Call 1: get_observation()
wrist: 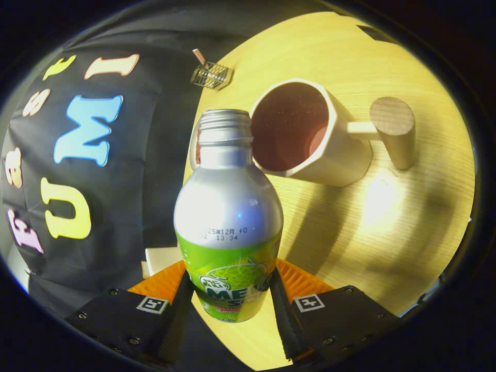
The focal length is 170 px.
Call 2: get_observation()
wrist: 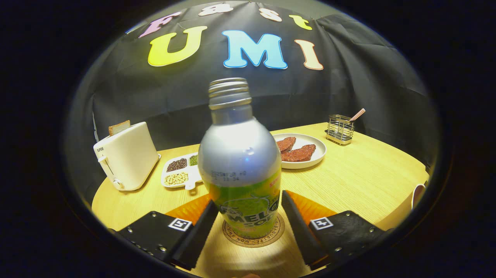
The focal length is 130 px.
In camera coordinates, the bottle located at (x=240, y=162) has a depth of 2.9 inches.
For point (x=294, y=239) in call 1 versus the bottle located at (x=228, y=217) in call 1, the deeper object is point (x=294, y=239) in call 1.
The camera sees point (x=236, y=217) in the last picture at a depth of 3.7 inches.
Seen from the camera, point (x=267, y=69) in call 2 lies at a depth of 20.8 inches.
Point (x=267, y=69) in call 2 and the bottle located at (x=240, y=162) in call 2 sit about 25.1 inches from each other.
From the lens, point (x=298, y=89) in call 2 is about 24.3 inches away.
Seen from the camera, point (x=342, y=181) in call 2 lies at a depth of 8.3 inches.
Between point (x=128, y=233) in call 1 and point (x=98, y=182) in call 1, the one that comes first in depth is point (x=98, y=182) in call 1.
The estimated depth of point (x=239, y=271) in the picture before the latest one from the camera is 3.3 inches.
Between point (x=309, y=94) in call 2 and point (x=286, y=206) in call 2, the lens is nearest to point (x=286, y=206) in call 2.
